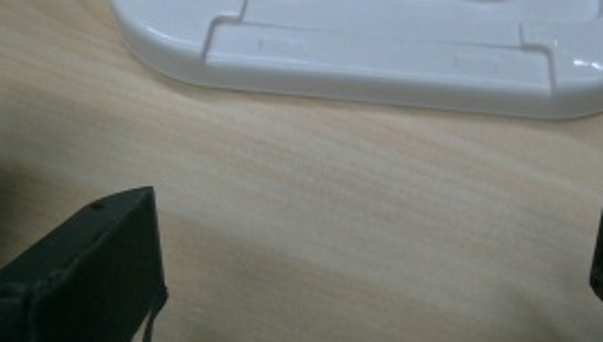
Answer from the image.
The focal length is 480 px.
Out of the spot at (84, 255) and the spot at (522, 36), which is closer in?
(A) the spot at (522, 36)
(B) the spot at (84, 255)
B
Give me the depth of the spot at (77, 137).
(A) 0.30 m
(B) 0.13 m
B
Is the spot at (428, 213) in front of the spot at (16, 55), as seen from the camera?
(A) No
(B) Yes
B
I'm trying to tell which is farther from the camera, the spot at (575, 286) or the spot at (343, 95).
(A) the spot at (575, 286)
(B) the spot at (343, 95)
B
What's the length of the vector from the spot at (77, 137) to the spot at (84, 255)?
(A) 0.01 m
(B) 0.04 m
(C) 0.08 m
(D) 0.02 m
C
